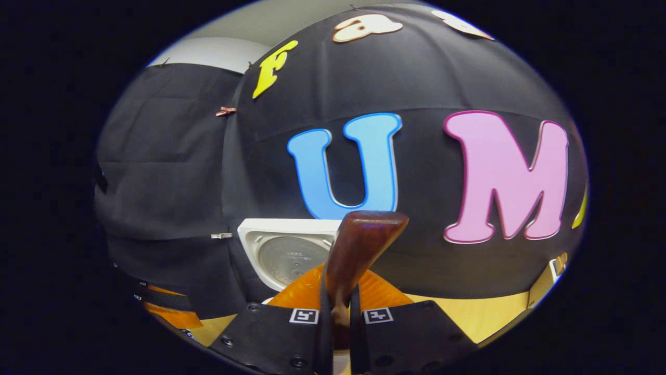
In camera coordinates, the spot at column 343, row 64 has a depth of 329mm.
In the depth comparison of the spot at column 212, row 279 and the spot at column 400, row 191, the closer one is the spot at column 400, row 191.
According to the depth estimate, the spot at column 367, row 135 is 353mm from the camera.
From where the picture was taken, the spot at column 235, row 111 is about 705mm away.
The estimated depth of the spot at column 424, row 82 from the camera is 243mm.
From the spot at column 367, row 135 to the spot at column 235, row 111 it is 796mm.
